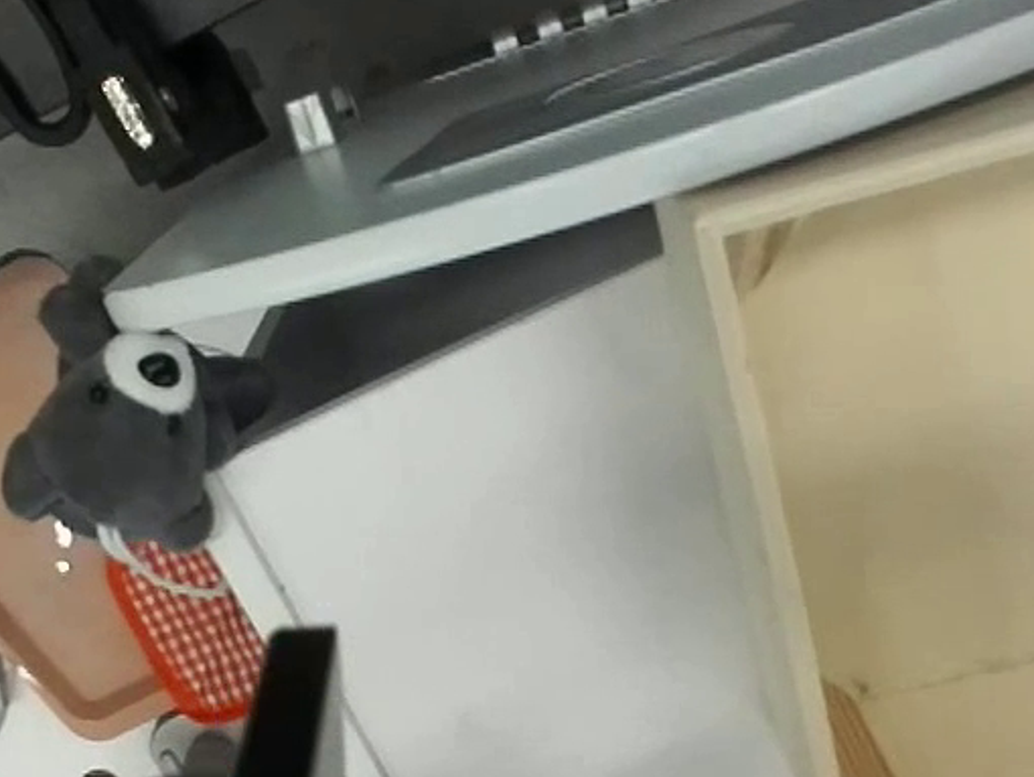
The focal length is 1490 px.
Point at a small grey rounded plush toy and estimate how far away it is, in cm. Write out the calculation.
Pixel: (149, 412)
Edge pixels: (106, 539), (161, 333)
Size in pixels = sqrt((161 - 106)**2 + (539 - 333)**2) = 213 px
Real size ~ 4.2 cm
Distance from the camera = focal length * real size / size in pixels = 1490 * 4.2 / 213 = 29.4 cm
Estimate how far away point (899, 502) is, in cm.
31.8
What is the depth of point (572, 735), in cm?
34.3
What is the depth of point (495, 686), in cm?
33.9
